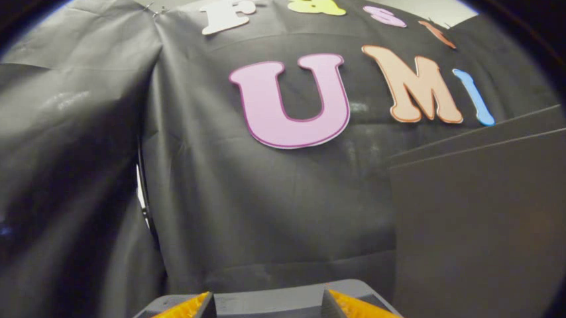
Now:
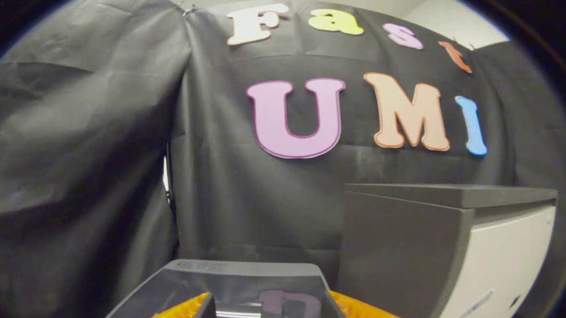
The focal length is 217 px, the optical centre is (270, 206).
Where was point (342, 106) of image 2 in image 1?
[345, 81]
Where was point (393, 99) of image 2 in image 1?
[397, 70]
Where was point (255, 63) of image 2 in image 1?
[236, 48]
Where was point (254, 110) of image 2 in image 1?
[242, 97]
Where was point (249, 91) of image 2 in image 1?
[233, 77]
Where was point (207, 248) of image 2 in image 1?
[202, 275]
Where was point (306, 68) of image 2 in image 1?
[295, 47]
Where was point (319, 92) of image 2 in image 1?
[316, 68]
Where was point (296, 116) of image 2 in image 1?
[293, 98]
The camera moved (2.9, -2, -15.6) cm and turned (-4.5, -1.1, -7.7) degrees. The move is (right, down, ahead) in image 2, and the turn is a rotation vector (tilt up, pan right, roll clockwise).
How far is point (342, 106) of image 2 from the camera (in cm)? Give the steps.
Match in image 1: (345, 81)
Lens distortion: too large to triangulate
Estimated depth ≈ 57.1 cm
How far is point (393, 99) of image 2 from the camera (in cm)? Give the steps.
Match in image 1: (397, 70)
Lens distortion: too large to triangulate
Estimated depth ≈ 52.3 cm
